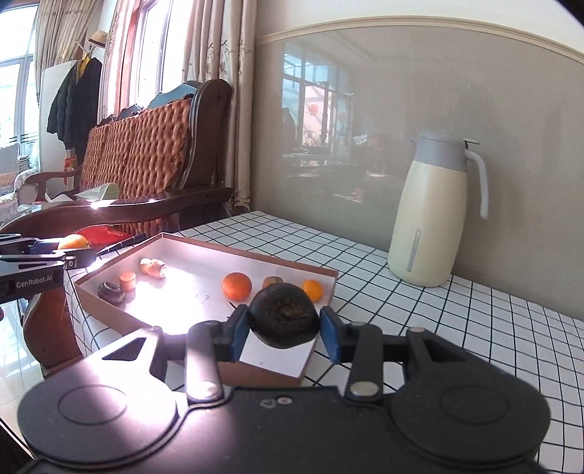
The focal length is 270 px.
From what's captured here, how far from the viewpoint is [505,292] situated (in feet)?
1.470

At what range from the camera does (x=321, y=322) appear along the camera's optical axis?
0.407 ft

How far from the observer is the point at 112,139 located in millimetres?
1160

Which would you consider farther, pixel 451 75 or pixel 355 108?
pixel 355 108

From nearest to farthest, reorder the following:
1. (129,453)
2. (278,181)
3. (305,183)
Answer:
(129,453), (305,183), (278,181)

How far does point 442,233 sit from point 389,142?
0.259 meters

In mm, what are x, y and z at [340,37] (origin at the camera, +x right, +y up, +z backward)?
(139, 538, -534)

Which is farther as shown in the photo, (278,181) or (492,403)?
(278,181)

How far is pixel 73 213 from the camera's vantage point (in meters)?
0.445

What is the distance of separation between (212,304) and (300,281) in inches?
5.46

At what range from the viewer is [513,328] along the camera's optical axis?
326mm

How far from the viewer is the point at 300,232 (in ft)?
2.222

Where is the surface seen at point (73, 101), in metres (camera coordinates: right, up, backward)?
(-1.795, 1.238, -1.508)

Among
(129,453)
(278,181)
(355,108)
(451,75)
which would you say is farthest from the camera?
(278,181)

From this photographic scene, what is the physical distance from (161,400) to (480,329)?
1.483 feet

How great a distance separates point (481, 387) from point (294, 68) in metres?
0.803

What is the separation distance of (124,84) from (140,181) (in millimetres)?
1422

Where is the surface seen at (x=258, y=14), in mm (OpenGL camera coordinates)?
(-90, 775, -653)

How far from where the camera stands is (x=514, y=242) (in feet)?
1.375

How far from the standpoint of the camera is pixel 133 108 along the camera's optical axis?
3.555ft

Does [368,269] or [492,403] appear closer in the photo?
[492,403]

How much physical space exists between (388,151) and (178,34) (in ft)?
4.682

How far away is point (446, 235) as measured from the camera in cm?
41.3
